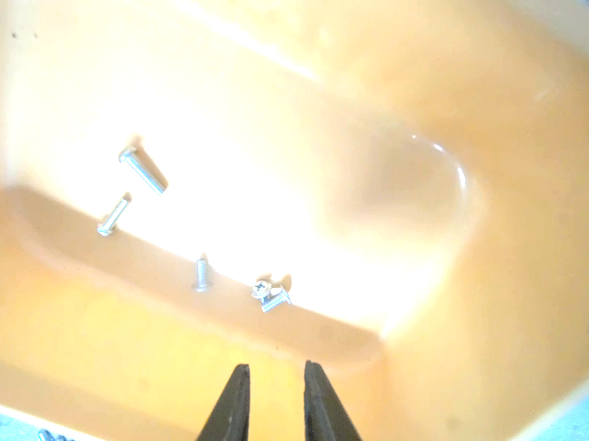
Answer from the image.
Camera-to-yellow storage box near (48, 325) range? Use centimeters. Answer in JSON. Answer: {"result_cm": 11.2}
